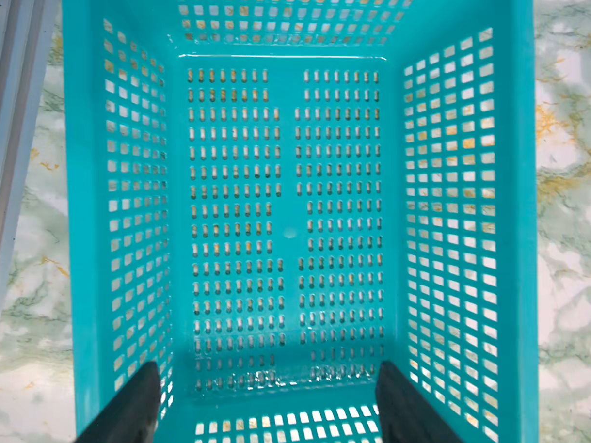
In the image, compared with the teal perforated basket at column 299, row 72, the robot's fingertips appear lower.
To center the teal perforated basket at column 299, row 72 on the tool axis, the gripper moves 3.4 cm to the right and 5.0 cm up.
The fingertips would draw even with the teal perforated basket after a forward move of 23.5 cm.
